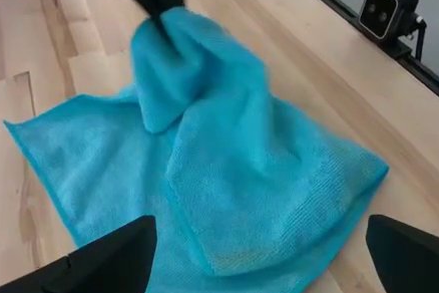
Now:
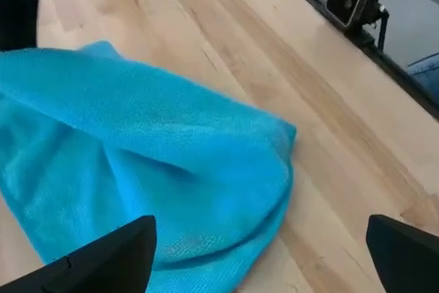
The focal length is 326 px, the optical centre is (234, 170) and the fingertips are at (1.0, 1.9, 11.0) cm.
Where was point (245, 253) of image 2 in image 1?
[289, 283]
